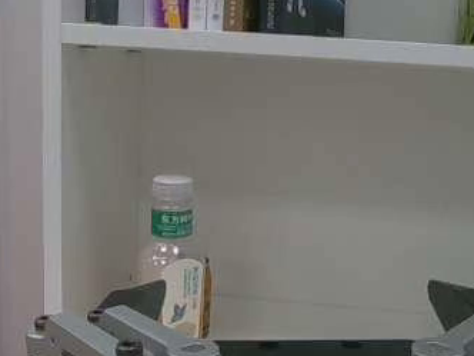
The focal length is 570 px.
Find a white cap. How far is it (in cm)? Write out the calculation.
Position in the image: (170, 189)
Opposite edges: (152, 188), (193, 188)
Apparent size = 193 - 152 = 41 px
Actual size ≈ 3.9 cm
Distance = focal length · actual size / apparent size = 570 · 3.9 / 41 = 54.2 cm
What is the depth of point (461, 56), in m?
0.46
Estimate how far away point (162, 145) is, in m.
0.73
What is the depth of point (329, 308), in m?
0.73
